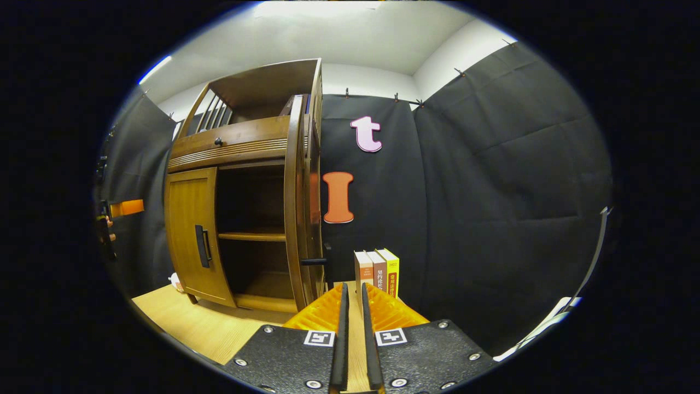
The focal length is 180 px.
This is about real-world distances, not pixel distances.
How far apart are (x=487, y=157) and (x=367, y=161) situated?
748 millimetres

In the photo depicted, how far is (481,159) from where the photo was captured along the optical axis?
0.709m

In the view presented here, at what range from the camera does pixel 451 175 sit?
37.24 inches

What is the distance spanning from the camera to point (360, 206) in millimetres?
1107

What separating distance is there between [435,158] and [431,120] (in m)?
0.360

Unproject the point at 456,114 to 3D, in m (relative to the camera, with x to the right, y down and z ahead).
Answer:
(0.675, -0.627, 0.840)

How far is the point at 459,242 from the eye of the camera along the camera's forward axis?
851 millimetres

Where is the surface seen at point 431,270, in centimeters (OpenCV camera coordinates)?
(55.3, 54.4, 103.5)

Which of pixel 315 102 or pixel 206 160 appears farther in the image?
pixel 315 102

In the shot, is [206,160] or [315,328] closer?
[315,328]

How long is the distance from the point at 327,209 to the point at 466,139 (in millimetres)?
986

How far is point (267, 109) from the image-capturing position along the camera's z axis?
2.895ft

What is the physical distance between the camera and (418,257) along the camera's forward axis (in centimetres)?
109.1

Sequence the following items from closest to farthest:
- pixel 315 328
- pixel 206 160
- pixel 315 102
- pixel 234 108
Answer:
1. pixel 315 328
2. pixel 206 160
3. pixel 315 102
4. pixel 234 108

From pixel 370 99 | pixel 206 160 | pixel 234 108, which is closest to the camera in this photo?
pixel 206 160

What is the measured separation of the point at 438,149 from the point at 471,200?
48.5cm

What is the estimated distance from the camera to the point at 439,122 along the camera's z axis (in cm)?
102.6

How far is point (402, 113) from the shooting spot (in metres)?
1.216

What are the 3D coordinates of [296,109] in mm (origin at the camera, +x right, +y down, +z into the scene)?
(-66, -124, 178)

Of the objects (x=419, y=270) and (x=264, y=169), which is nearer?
(x=264, y=169)

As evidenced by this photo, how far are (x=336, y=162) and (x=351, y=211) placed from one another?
1.230ft

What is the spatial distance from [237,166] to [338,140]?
0.809 meters

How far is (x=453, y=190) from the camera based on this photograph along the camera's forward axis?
93.1cm
